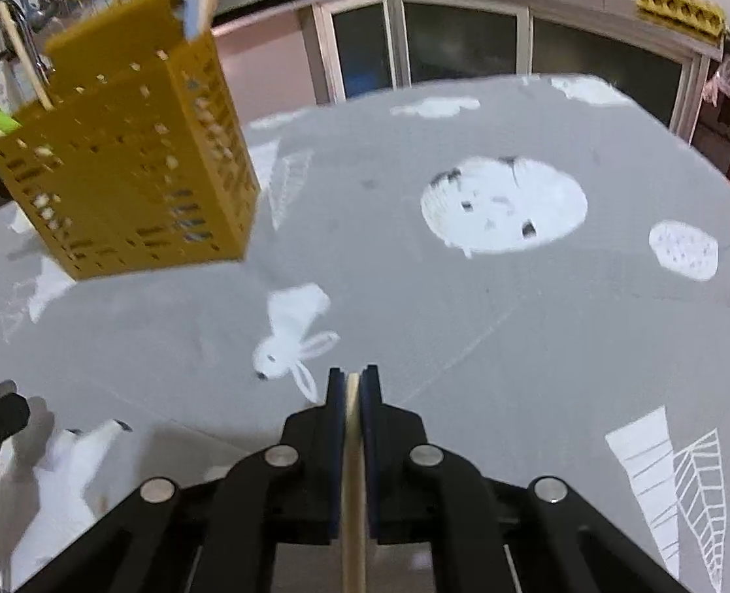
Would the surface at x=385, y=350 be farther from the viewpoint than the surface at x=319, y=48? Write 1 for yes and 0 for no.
0

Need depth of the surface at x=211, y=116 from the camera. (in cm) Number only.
19.8

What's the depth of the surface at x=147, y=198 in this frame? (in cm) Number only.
20.2

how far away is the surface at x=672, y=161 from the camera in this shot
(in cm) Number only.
25.9

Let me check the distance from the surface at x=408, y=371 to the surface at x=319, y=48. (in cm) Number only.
127.1

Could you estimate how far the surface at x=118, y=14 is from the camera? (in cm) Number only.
17.2

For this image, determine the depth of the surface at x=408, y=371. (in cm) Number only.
17.8

